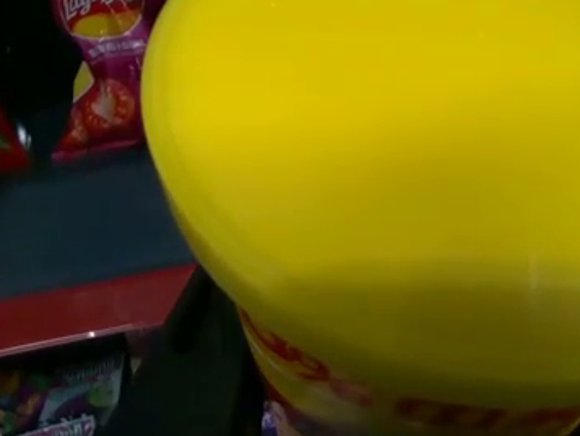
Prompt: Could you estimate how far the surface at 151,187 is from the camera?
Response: 47.0 cm.

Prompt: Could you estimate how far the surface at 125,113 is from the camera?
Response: 49.7 cm.

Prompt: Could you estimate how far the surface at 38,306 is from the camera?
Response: 39.1 cm.

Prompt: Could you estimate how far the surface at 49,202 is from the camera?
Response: 47.4 cm.

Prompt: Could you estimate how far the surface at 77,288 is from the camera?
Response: 38.9 cm.

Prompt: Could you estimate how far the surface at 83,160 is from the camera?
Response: 52.1 cm.

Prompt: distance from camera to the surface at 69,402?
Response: 78.7 cm.

